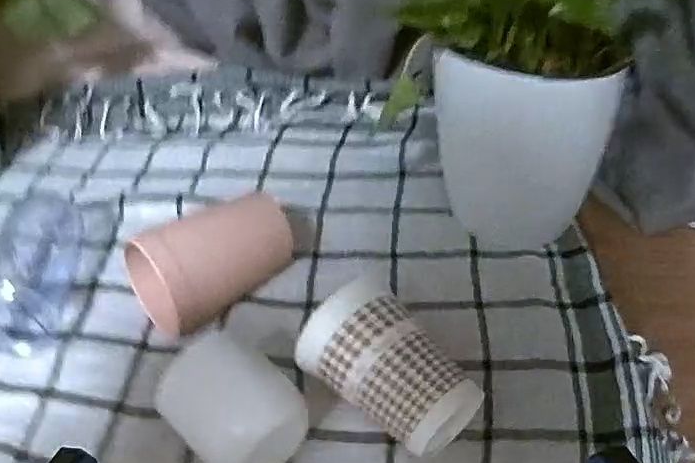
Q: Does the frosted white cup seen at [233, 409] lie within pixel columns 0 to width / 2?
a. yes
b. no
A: a
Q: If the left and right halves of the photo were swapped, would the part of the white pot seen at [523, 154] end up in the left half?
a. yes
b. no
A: a
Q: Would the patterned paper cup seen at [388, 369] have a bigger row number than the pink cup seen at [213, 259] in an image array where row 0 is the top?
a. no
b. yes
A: b
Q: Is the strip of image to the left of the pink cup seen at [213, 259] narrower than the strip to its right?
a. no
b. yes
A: b
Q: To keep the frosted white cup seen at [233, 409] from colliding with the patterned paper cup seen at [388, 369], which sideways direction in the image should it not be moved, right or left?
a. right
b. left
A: a
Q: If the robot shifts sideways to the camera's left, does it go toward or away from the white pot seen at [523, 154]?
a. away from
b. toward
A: a
